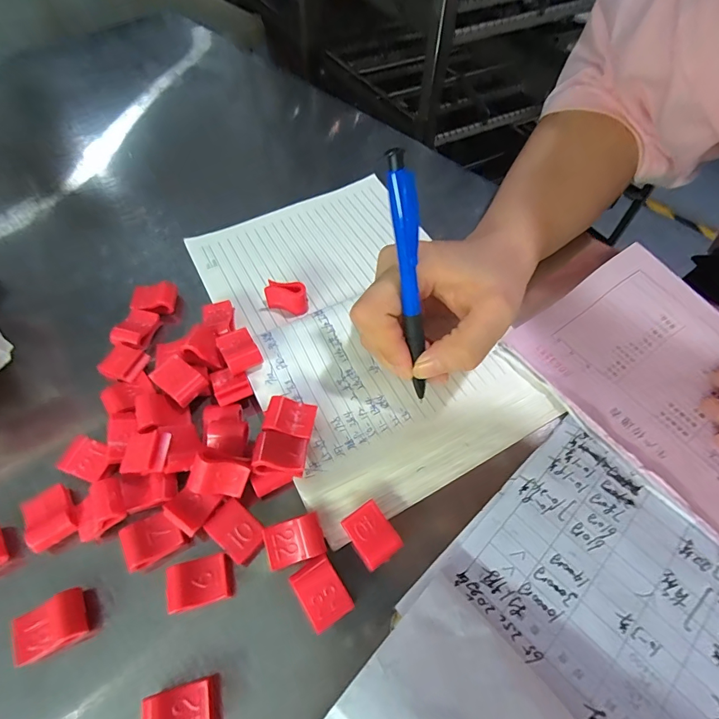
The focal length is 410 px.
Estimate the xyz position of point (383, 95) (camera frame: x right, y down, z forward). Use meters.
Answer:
(0.035, -0.394, 0.608)

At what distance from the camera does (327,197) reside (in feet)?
1.135

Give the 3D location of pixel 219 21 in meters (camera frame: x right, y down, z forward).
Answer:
(-0.251, -0.608, 0.733)

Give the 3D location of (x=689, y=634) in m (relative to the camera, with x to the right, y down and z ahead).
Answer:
(0.151, 0.126, 0.187)

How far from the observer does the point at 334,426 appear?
0.236 metres

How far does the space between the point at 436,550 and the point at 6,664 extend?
203mm

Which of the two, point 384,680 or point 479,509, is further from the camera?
point 479,509

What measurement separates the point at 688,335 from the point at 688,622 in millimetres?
169

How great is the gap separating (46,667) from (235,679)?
8.5 centimetres

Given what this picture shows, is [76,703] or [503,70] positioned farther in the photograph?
[503,70]

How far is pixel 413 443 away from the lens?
0.766 ft

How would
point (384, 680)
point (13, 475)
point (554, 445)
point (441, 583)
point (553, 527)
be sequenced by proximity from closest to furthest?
point (384, 680) < point (441, 583) < point (553, 527) < point (554, 445) < point (13, 475)

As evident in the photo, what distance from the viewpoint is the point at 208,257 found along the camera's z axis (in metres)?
0.308

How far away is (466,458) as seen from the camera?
0.232m

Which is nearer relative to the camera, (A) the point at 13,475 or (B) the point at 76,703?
(B) the point at 76,703

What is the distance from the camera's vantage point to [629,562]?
0.202 meters

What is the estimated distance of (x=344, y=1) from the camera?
68.9 centimetres

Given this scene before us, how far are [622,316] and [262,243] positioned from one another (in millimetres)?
266

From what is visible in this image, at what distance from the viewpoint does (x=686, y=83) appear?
8.95 inches

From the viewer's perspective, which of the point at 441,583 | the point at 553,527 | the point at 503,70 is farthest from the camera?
the point at 503,70

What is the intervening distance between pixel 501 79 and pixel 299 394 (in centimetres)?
76.0

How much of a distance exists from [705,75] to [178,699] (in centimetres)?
40.0

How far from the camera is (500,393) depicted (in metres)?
0.251
